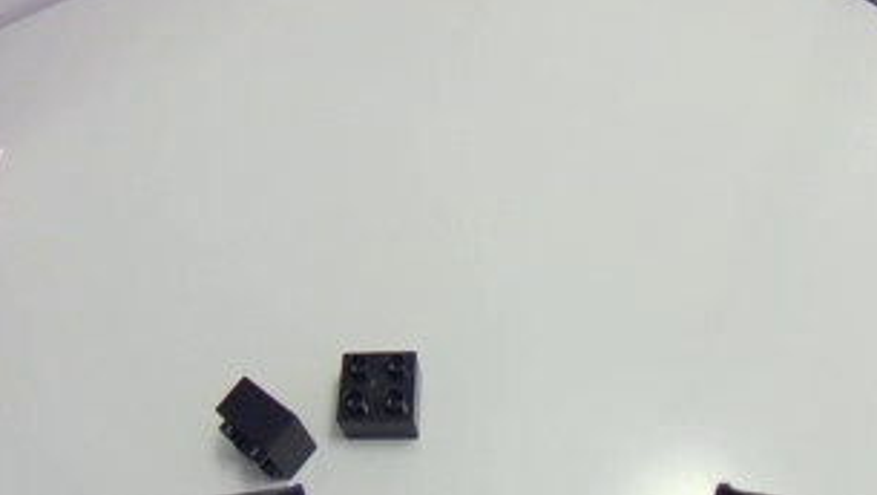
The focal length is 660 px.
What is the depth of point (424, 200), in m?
0.34
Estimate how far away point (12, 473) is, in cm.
25.0
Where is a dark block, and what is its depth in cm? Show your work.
Position in the image: (380, 378)
Endpoints: (378, 352), (378, 438)
Size in the image = 438 − 352 = 86 px
Actual size ≈ 3.5 cm
Distance = focal length × actual size ÷ size in the image = 660 × 3.5 ÷ 86 = 26.9 cm
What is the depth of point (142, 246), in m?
0.32
